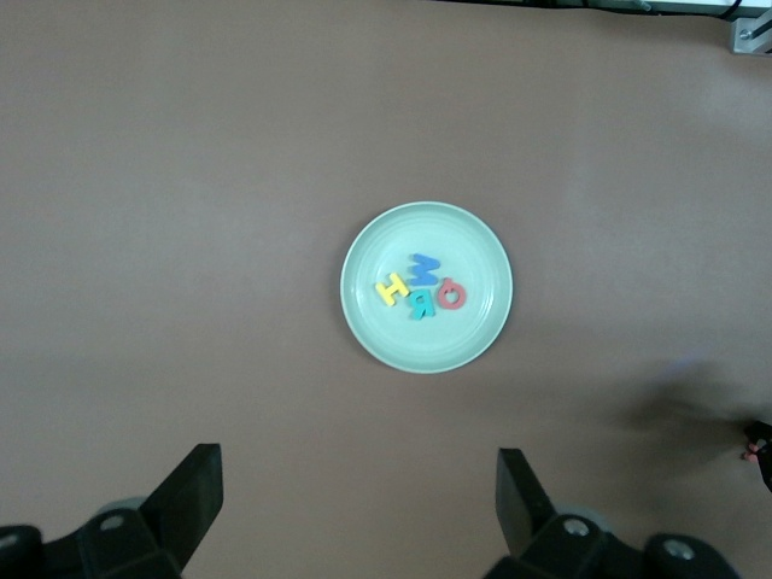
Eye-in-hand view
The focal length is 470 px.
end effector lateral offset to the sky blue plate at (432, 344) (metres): 0.061 to the right
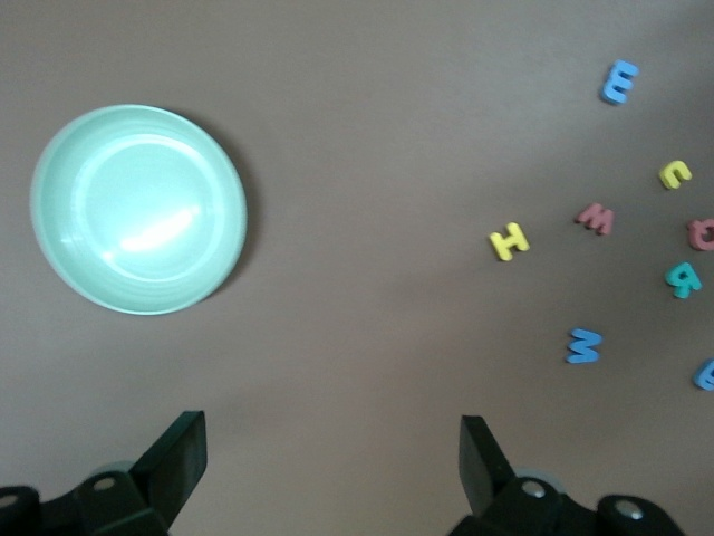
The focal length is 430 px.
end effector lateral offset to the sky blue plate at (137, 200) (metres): 0.213 to the left
